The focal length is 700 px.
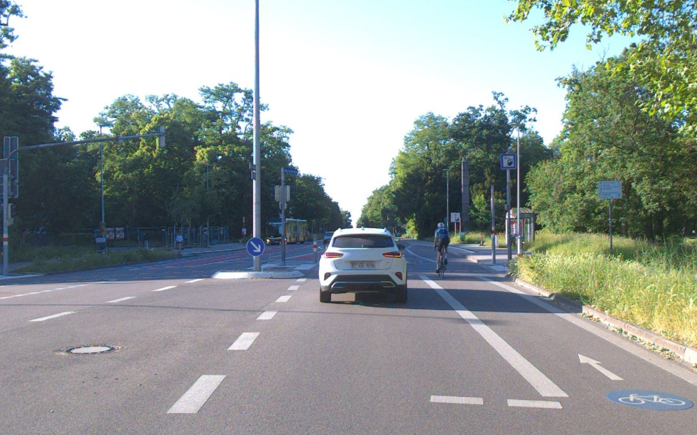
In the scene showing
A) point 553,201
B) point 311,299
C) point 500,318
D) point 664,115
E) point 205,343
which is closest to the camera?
point 205,343

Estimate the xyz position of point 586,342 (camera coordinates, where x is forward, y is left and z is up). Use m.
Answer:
(9.31, -3.19, -1.60)

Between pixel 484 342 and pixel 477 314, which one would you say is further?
pixel 477 314

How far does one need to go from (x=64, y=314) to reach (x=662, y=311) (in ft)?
32.1

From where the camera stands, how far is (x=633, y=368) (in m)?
7.65

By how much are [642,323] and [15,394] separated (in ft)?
27.1

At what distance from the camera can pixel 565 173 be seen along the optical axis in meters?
70.0

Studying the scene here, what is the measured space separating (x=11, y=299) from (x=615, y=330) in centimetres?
1324

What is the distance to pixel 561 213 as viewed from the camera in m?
64.2

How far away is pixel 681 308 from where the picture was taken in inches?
349

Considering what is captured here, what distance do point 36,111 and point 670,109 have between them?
2097 inches

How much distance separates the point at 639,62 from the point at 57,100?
5293 cm

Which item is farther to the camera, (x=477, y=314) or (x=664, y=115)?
(x=477, y=314)

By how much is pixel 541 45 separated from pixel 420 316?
4.95 metres

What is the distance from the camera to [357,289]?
43.8 feet

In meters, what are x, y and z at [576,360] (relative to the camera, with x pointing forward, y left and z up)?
(8.10, -2.66, -1.59)

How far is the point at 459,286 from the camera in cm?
1780

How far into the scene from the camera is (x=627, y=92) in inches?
2437

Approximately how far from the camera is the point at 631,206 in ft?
202

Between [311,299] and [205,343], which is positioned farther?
[311,299]

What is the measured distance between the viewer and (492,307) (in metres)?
13.2

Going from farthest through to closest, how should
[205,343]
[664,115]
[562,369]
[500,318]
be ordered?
1. [500,318]
2. [664,115]
3. [205,343]
4. [562,369]

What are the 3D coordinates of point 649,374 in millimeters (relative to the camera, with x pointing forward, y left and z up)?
(7346, -3187, -1590)
